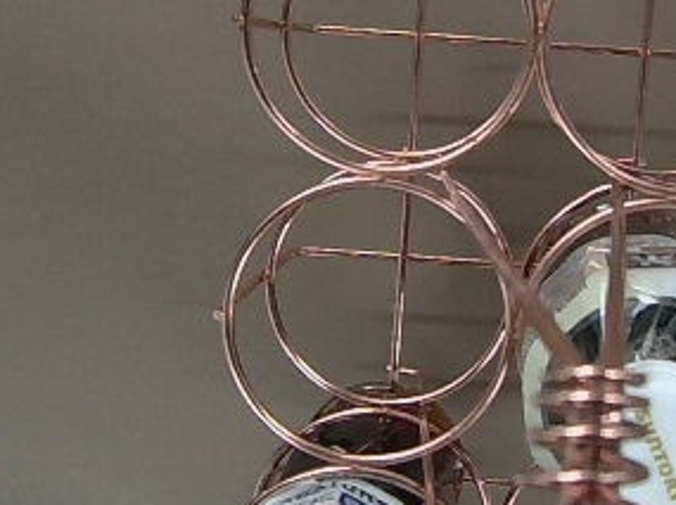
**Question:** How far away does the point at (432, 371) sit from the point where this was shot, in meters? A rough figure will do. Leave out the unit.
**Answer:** 0.49

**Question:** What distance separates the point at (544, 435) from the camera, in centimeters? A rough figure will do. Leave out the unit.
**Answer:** 28

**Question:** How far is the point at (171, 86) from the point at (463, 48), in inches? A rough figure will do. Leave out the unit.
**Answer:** 5

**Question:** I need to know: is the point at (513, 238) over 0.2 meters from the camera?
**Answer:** Yep

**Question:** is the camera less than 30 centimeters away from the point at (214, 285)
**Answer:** Nope

